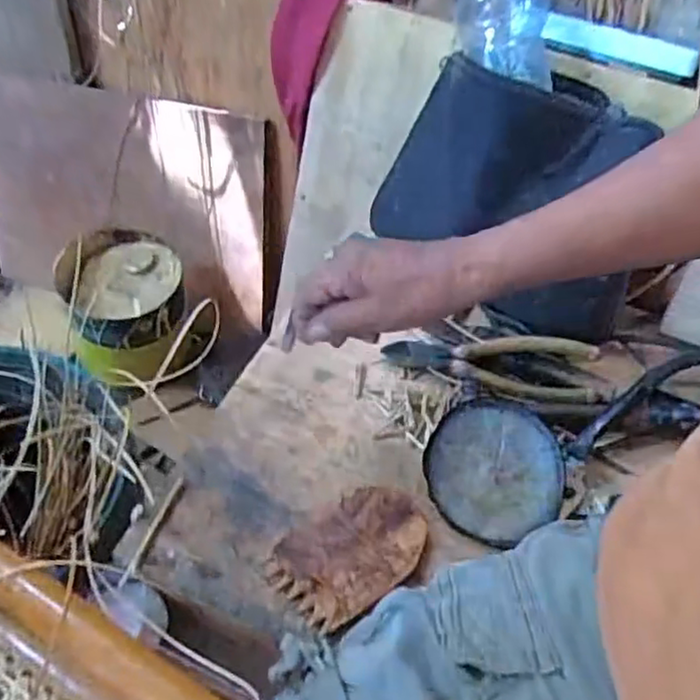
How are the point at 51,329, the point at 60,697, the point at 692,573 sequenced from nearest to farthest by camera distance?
the point at 692,573 < the point at 60,697 < the point at 51,329

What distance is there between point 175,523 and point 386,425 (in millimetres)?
169

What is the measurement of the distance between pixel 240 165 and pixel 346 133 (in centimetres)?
25.7

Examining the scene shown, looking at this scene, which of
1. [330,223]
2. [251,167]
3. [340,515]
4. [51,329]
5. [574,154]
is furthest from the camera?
[51,329]

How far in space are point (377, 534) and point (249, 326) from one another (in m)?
0.636

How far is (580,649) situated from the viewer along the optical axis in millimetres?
298

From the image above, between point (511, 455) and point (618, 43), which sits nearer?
point (511, 455)

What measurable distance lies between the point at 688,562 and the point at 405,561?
18.7 cm

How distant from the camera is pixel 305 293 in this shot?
433 millimetres

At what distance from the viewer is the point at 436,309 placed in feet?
1.342

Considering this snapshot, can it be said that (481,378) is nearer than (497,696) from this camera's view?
No

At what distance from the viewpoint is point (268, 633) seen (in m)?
0.414

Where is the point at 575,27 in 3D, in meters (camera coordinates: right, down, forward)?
(0.201, -0.288, 0.591)

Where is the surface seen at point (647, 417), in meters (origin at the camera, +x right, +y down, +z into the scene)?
(0.230, 0.053, 0.513)

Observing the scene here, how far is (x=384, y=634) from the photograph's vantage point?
1.139 ft

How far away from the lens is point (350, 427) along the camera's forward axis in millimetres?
511

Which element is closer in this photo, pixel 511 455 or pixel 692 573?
pixel 692 573

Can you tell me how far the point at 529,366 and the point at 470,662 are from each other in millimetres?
279

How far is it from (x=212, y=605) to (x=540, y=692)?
21.7 cm

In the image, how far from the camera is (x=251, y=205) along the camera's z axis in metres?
0.912

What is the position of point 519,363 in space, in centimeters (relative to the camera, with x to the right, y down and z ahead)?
(13.8, 1.1, 53.6)

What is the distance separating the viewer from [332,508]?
44.6 centimetres

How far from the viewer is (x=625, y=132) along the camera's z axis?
0.512 m
